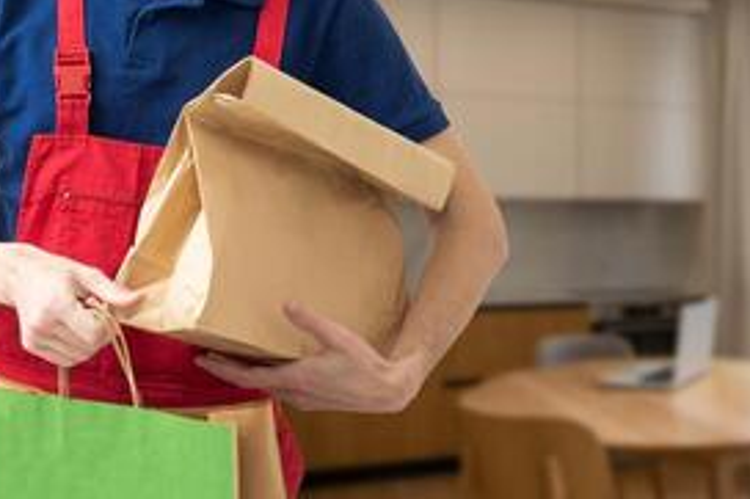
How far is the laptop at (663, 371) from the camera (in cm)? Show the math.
Edges: (619, 387), (714, 297)
Actual size ≈ 41.6 cm
Size in the image = √((714 - 619)² + (387 - 297)²) = 131 px
Focal length ≈ 780 px
Distance from the camera = focal length × actual size / size in the image = 780 × 41.6 / 131 = 247.7 cm
